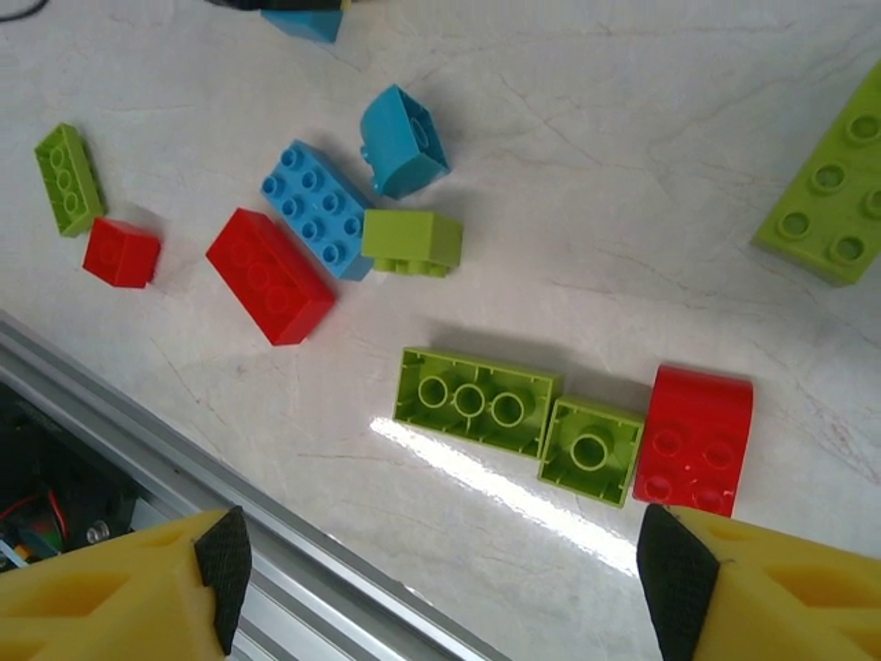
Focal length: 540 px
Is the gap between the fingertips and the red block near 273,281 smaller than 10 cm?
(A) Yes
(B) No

(B)

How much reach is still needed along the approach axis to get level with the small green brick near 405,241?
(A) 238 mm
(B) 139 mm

(B)

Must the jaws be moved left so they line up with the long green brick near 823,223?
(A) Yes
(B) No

(B)

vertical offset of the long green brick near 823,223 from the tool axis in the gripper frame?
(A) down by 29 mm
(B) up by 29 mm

(B)

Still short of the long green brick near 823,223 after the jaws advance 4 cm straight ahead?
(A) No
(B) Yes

(B)

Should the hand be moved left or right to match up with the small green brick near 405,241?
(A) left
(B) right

(A)

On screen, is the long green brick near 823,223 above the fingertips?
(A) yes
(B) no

(A)

